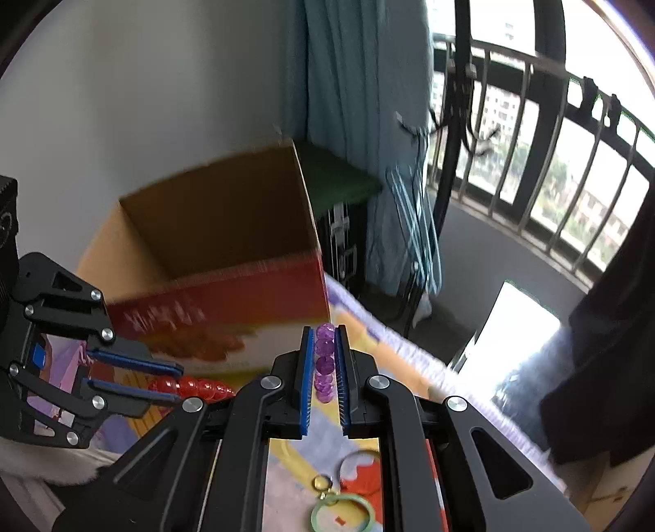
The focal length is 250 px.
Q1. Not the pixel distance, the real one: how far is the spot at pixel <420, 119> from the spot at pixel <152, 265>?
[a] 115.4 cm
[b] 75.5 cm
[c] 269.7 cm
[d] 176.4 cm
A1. [b]

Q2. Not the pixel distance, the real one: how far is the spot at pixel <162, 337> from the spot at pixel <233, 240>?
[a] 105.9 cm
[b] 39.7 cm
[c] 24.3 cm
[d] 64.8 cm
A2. [c]

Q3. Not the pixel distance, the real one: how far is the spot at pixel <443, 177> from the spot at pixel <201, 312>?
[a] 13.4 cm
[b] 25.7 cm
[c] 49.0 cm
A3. [c]

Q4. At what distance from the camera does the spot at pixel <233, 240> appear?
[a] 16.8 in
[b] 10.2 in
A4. [a]

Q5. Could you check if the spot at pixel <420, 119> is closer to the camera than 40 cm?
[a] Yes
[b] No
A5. [b]

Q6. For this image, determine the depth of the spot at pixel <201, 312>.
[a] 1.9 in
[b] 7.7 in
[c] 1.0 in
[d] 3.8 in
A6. [b]

